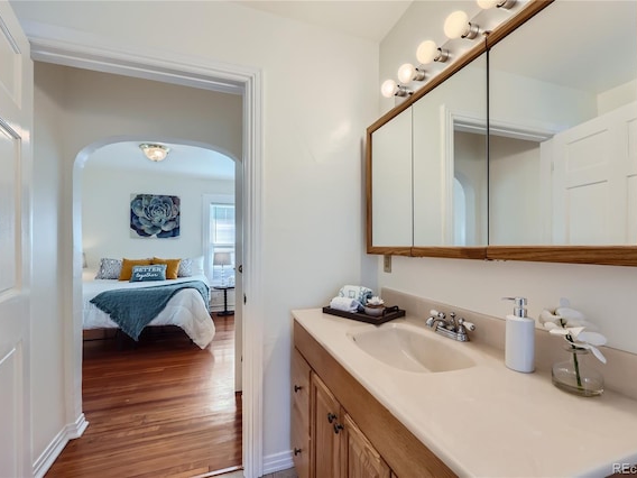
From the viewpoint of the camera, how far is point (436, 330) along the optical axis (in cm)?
115

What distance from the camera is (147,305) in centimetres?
327

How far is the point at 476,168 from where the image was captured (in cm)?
105

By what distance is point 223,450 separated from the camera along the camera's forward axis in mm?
1751

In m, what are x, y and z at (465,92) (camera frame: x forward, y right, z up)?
(1.07, 0.53, 0.52)

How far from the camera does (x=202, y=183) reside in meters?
5.43

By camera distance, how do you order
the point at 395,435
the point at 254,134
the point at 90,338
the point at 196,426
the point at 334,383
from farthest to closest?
the point at 90,338
the point at 196,426
the point at 254,134
the point at 334,383
the point at 395,435

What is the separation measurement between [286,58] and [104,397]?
2688 mm

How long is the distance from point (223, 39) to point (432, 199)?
124cm

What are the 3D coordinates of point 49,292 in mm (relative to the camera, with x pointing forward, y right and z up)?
(1676, -1445, -287)

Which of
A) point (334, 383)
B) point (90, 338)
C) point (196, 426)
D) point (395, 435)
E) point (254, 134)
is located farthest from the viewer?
point (90, 338)

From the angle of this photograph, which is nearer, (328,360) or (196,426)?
(328,360)

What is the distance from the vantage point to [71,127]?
6.03 feet

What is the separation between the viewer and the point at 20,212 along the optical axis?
43.3 inches

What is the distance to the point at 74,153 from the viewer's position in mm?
1843

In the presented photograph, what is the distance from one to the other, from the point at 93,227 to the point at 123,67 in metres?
4.46

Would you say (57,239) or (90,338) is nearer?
(57,239)

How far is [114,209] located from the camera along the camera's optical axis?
16.4 feet

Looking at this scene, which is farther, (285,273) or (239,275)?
(239,275)

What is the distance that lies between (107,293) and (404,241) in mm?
3303

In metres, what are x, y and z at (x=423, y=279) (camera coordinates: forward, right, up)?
(1.37, 0.48, -0.19)

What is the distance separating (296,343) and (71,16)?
170cm

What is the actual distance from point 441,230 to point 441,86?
56cm
